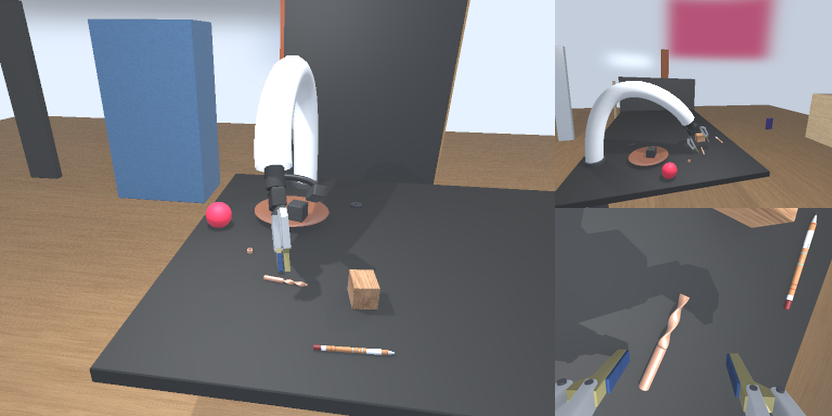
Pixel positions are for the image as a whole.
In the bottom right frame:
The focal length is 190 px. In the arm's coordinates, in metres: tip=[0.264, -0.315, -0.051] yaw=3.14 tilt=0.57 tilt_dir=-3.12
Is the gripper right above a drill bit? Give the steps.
Drill bit: pixel (662, 345)
Where the gripper would land: (666, 346)
Offset right in the picture ~ -0.003 m
Offset up in the picture ~ 0.001 m
Picture right, in the arm's axes = (cos(yaw), sin(yaw)) = (cos(3.14), sin(3.14)) = (-1.000, 0.002)
Picture up, in the arm's axes = (-sin(yaw), cos(yaw)) = (-0.002, -1.000)
Move = offset right * picture right + offset up * picture up = -0.003 * (-1.000, 0.002) + 0.001 * (-0.002, -1.000) = (0.003, -0.001) m
New position = tip + move = (0.264, -0.315) + (0.003, -0.001) = (0.267, -0.316) m
Distance to move = sqrt(0.003**2 + (-0.001)**2) = 0.003 m
Lined up (within 0.02 m)? 0.003 < 0.02, so yes
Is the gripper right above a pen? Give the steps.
Pen: pixel (800, 263)
Where the gripper would land: (666, 346)
Offset right in the picture ~ 0.195 m
Offset up in the picture ~ 0.076 m
Picture right, in the arm's axes = (cos(yaw), sin(yaw)) = (cos(3.14), sin(3.14)) = (-1.000, 0.002)
Picture up, in the arm's axes = (-sin(yaw), cos(yaw)) = (-0.002, -1.000)
Move = offset right * picture right + offset up * picture up = 0.195 * (-1.000, 0.002) + 0.076 * (-0.002, -1.000) = (-0.195, -0.076) m
New position = tip + move = (0.264, -0.315) + (-0.195, -0.076) = (0.069, -0.391) m
Distance to move = sqrt((-0.195)**2 + (-0.076)**2) = 0.209 m
Lined up (within 0.02 m)? 0.209 >= 0.02, so no
